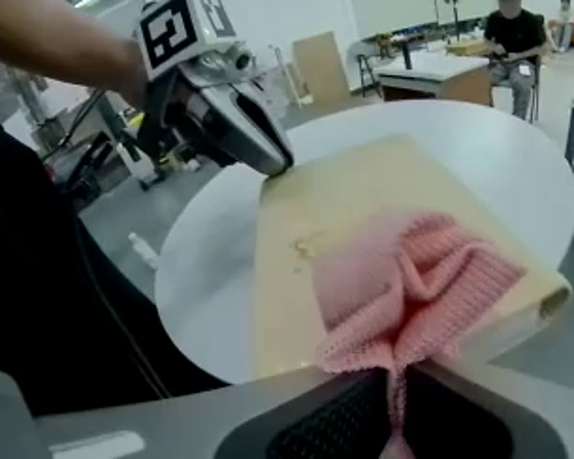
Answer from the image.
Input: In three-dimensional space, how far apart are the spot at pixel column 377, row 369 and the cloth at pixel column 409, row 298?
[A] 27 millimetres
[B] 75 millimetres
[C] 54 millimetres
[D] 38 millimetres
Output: [A]
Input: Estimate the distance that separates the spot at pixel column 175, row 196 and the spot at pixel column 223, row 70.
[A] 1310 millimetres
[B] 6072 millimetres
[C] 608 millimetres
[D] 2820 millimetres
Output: [D]
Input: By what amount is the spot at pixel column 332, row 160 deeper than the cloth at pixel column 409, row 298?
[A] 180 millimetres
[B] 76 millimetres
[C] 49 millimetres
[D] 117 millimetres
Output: [A]
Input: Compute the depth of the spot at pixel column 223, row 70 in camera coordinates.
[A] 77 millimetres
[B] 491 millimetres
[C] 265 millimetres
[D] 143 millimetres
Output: [C]
